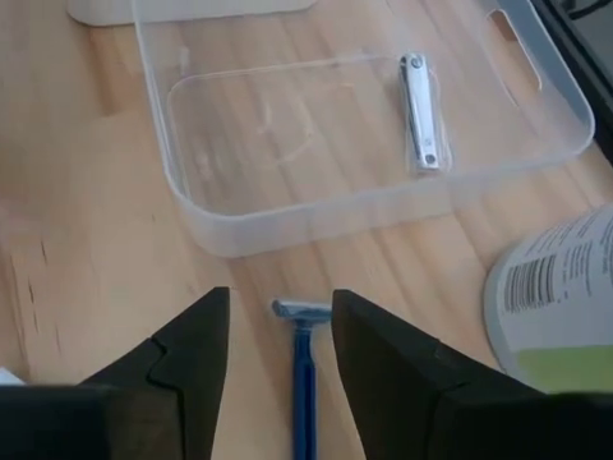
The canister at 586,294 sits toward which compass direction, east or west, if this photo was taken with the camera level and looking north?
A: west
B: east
B

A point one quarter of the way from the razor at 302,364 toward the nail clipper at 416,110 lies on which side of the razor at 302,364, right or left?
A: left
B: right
B

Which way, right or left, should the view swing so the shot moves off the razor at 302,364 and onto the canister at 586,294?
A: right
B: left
A

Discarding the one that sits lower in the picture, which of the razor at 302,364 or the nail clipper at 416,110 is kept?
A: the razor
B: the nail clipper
B

